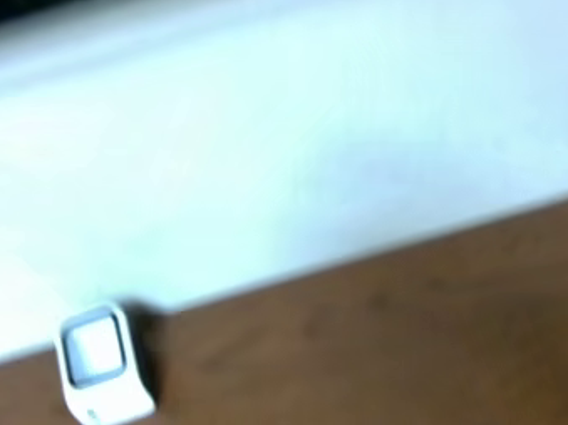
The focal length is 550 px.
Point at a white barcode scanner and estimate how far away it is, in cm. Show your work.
Position in the image: (104, 360)
Edge pixels: (85, 312), (122, 423)
Size in the image = √((122 - 85)² + (423 - 312)²) = 117 px
Actual size ≈ 14.1 cm
Distance from the camera = focal length × actual size / size in the image = 550 × 14.1 / 117 = 66.3 cm
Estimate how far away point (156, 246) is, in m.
0.648
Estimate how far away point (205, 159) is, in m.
0.570
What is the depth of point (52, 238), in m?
0.600
